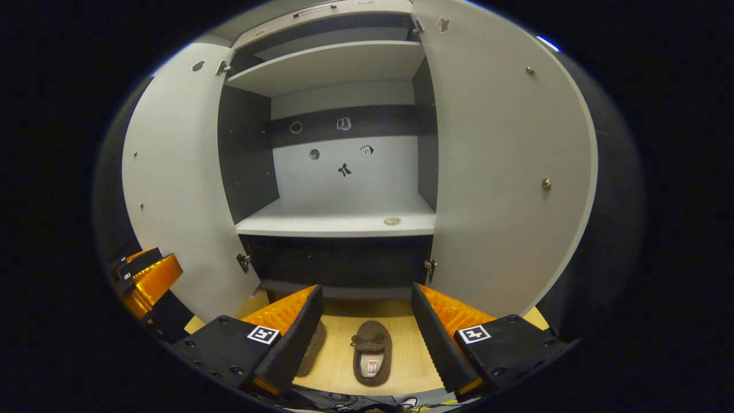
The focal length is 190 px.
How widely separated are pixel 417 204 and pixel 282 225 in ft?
1.079

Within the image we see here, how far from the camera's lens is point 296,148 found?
557 mm

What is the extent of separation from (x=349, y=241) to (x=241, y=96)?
649 mm

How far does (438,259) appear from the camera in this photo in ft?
0.961

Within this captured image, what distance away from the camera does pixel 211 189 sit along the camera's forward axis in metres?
0.284

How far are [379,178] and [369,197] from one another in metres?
0.080

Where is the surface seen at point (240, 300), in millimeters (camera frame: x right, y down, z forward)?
(-306, 246, 309)

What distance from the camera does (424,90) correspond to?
343 mm

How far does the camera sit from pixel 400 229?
31.6 cm

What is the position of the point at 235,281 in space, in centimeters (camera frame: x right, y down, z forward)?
(-31.0, 19.0, 31.7)

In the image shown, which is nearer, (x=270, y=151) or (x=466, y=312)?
(x=466, y=312)

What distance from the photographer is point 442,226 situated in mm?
280

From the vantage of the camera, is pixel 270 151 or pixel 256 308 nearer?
pixel 256 308

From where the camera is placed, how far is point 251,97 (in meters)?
0.371

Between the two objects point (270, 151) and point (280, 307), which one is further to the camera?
point (270, 151)

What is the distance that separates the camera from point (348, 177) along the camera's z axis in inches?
23.27

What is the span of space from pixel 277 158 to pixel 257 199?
0.636ft
